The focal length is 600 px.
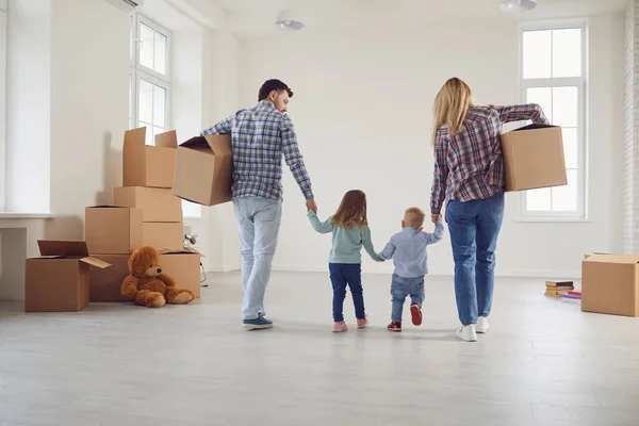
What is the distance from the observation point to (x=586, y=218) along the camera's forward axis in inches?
247

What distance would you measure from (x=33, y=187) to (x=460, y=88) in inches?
117

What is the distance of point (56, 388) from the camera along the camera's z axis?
1.95 m

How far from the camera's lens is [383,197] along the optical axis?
22.2ft

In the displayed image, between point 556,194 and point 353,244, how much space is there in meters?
4.20

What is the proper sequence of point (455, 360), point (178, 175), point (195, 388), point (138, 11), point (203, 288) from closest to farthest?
point (195, 388) < point (455, 360) < point (178, 175) < point (203, 288) < point (138, 11)

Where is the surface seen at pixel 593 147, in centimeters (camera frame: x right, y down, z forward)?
(286, -68, 629)

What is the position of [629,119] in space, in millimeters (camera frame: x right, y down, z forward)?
(3018, -906, 5867)

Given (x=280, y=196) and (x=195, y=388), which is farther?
(x=280, y=196)

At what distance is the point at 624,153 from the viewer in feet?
20.3

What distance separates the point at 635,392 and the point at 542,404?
363 mm

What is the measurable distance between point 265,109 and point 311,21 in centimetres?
397

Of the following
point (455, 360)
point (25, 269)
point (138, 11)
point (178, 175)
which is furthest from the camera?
point (138, 11)

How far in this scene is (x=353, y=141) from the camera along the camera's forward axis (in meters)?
6.89

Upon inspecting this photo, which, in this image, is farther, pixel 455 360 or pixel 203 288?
pixel 203 288

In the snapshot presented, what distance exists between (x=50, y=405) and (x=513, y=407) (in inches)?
53.2

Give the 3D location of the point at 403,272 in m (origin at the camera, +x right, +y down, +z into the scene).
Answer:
(0.42, 0.29, 3.00)

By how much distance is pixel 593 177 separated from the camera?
6.27 meters

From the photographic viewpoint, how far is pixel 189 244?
5.85 meters

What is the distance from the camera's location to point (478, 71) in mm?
6555

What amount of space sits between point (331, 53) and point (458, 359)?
520cm

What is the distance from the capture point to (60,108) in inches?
165

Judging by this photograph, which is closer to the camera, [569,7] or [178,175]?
[178,175]
